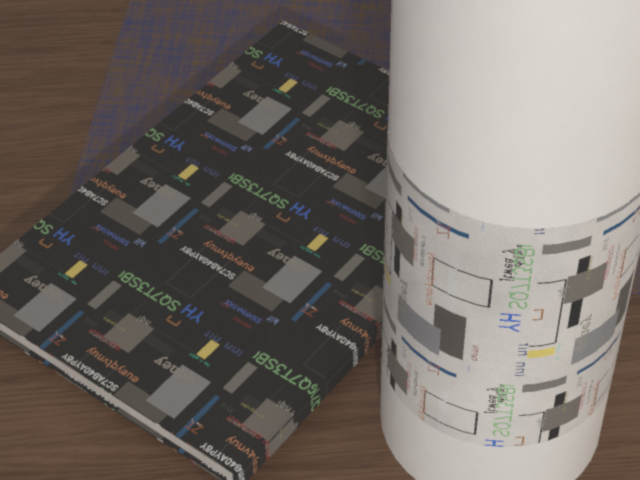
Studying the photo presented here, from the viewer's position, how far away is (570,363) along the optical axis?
1.641 ft

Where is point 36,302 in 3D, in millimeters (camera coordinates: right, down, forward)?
(-119, 26, 615)

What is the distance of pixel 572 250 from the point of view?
0.455m

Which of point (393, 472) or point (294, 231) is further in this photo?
point (294, 231)

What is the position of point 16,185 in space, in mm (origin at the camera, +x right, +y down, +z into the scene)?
(-141, -25, 681)

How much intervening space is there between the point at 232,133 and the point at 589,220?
270mm

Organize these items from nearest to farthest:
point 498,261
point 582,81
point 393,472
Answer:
1. point 582,81
2. point 498,261
3. point 393,472

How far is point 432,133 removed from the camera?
1.429 ft

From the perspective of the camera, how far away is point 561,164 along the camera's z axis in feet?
1.396

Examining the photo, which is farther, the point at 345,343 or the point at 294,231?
the point at 294,231

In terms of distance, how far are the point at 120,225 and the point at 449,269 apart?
8.56 inches

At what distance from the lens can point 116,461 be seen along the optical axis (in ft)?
1.887

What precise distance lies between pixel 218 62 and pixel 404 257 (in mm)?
278

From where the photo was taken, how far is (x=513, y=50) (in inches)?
15.61

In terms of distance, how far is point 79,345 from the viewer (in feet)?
1.964

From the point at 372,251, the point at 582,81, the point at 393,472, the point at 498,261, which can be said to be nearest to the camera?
the point at 582,81

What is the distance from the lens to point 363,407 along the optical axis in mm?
591

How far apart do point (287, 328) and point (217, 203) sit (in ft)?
0.260

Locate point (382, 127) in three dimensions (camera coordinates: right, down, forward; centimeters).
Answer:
(2.9, -5.3, 68.5)

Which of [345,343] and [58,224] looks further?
[58,224]

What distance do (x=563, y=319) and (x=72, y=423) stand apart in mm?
215

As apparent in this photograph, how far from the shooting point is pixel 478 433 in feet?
1.724

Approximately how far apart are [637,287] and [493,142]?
231mm
